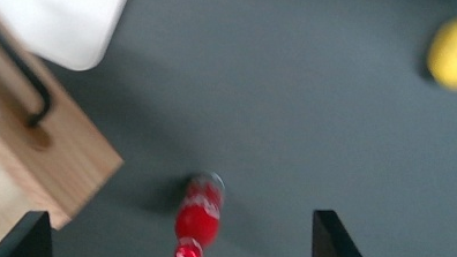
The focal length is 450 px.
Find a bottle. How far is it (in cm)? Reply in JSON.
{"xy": [197, 219], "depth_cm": 51.3}
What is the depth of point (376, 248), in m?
0.629
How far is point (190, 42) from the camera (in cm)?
61.1
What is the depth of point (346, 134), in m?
0.610
